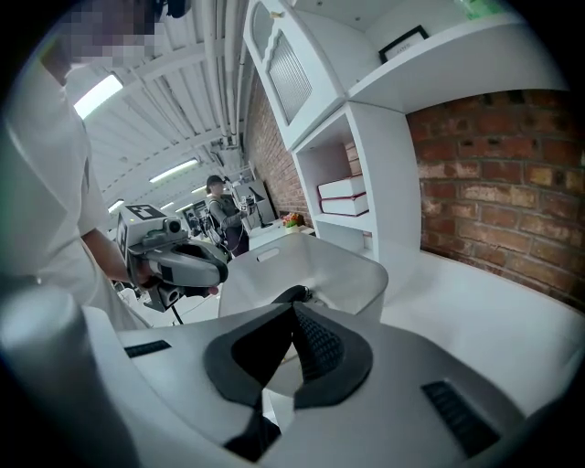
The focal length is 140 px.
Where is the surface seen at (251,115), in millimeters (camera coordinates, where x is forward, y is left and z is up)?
(1582, 607, 1739)

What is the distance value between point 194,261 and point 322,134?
377 mm

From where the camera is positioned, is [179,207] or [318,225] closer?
[318,225]

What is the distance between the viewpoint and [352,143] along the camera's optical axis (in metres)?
0.521

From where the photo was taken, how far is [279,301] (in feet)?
1.394

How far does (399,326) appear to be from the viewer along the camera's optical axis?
0.865 ft

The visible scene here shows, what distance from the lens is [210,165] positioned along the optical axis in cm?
346.6

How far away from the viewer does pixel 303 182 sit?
0.465 metres

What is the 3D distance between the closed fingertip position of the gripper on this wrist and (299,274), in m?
0.419

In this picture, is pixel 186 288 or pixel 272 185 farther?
pixel 272 185

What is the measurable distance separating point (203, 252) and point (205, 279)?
0.050m

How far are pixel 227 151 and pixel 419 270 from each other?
4.165 m

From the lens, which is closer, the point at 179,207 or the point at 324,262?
the point at 324,262

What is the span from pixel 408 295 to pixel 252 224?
2379 millimetres

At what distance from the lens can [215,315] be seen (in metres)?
1.574

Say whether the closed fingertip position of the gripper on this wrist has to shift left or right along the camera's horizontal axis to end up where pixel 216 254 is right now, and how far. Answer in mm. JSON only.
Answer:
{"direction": "left", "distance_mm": 91}

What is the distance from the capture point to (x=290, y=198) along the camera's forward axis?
5.251 ft

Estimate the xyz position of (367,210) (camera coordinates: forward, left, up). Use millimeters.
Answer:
(362, -210, 71)

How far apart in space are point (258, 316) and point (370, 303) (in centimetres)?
12.8

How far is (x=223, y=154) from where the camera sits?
3182mm

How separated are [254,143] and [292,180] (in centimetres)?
140.0

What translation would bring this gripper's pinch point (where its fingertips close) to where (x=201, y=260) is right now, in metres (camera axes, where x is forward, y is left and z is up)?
(0.031, 0.096, 0.025)

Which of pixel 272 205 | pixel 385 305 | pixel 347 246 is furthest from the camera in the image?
pixel 272 205

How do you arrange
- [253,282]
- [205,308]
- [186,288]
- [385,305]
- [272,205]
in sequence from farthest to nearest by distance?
1. [272,205]
2. [205,308]
3. [253,282]
4. [385,305]
5. [186,288]

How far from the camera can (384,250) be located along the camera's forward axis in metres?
0.278

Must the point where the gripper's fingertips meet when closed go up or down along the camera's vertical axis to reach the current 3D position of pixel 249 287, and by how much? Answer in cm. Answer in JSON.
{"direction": "down", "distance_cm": 11.9}

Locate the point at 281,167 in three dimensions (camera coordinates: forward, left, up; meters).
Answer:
(1.454, 0.143, 0.764)
